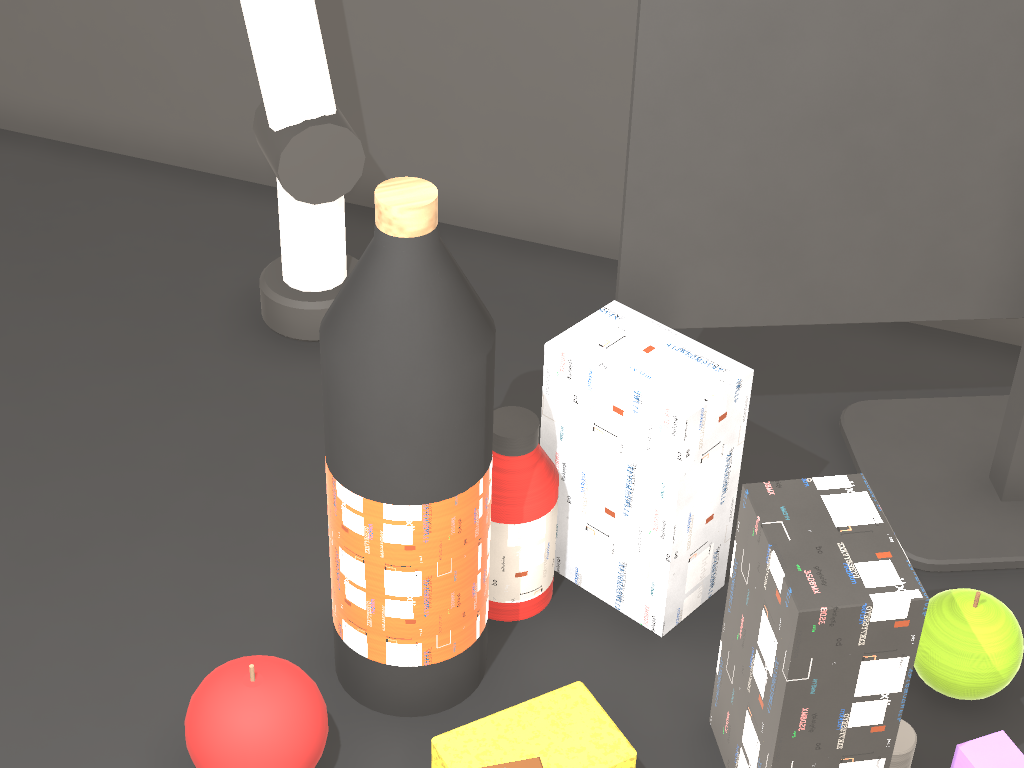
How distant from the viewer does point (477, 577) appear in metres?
0.91

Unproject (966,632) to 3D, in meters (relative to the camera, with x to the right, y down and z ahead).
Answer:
(0.251, 0.137, 0.934)

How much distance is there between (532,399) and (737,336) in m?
0.17

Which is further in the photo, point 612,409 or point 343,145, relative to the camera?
point 343,145

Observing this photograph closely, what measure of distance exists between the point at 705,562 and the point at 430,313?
286 millimetres

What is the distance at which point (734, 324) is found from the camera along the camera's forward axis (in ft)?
3.36

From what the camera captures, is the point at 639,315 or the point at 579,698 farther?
the point at 639,315

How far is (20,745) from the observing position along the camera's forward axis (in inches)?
36.25

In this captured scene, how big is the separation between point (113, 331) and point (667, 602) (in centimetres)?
49.0

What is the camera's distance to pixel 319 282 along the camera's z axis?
122.3cm

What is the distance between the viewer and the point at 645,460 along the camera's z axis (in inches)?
37.07

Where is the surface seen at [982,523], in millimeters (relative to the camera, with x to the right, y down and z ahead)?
(300, 89, 1078)

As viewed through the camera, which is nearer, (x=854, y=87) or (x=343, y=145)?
(x=854, y=87)

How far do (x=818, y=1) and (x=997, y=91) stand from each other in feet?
0.40

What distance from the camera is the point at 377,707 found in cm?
94.5

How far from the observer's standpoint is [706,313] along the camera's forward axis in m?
1.02

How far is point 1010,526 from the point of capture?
3.532ft
